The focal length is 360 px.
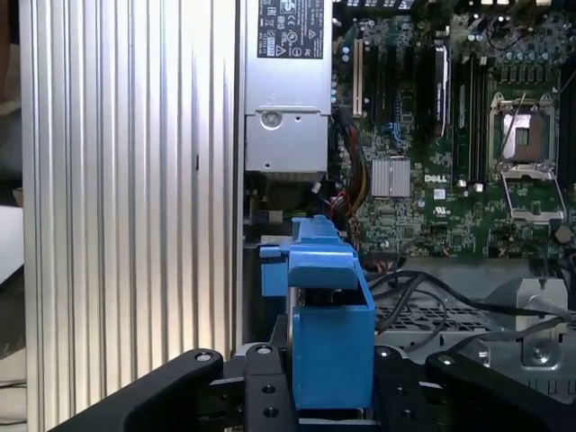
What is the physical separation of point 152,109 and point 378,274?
1.104 ft

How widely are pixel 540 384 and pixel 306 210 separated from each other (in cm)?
28.7

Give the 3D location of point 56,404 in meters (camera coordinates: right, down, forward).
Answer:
(-0.289, 0.230, 0.440)

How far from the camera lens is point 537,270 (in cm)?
42.8

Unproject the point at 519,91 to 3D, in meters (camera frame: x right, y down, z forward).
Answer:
(0.271, -0.151, 0.411)

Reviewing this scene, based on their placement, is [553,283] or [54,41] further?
[54,41]

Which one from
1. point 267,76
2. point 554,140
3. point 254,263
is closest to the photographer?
point 267,76

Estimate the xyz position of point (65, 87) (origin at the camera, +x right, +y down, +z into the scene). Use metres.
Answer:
(-0.274, -0.164, 0.434)

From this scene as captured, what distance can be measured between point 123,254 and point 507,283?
43.3 centimetres

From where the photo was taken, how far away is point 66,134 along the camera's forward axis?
17.17 inches

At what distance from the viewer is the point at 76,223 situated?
0.436 metres

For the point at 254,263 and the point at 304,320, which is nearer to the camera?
the point at 304,320

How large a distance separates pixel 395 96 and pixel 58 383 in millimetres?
539

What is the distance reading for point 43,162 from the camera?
0.437 m

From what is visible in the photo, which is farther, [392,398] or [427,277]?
[427,277]

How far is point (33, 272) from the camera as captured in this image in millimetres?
440

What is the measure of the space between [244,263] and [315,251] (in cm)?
18.8

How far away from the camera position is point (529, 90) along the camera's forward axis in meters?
0.411

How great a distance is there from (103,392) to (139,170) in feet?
0.919

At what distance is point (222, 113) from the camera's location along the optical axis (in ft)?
1.444

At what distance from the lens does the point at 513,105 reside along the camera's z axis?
0.411 metres

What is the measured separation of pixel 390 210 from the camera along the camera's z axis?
41.5 centimetres

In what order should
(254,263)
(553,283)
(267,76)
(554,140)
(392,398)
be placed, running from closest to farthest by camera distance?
(392,398)
(267,76)
(254,263)
(553,283)
(554,140)
